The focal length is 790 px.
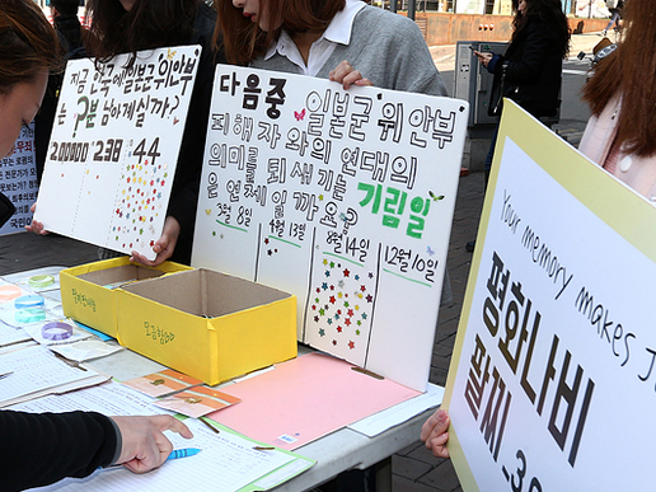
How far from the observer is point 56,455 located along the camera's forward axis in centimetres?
113

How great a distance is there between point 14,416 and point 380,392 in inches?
30.5

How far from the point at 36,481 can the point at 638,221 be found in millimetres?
868

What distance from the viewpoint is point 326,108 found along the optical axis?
184 centimetres

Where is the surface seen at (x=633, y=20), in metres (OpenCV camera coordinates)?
(0.35, -0.26, 0.93)

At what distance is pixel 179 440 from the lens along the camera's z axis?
139 centimetres

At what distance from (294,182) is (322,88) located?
23 centimetres

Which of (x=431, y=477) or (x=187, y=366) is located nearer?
(x=187, y=366)

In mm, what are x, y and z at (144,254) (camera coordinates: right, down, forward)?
(-508, 25, 2145)

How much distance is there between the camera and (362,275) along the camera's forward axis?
1750 mm

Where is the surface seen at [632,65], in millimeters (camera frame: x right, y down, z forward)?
(340, -205, 921)

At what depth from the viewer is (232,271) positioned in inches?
80.6

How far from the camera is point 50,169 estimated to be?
8.21 ft

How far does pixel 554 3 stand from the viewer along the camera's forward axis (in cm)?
560

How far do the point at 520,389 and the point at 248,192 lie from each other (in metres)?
1.13

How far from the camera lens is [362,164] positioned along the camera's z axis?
69.2 inches

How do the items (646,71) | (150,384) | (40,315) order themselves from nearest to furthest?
(646,71) → (150,384) → (40,315)

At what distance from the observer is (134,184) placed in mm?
2226

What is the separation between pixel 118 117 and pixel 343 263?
0.96m

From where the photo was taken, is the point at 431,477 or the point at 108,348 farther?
the point at 431,477

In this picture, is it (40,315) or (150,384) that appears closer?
(150,384)

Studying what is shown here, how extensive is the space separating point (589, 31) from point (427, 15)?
6450 millimetres

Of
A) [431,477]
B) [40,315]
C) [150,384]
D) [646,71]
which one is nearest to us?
[646,71]
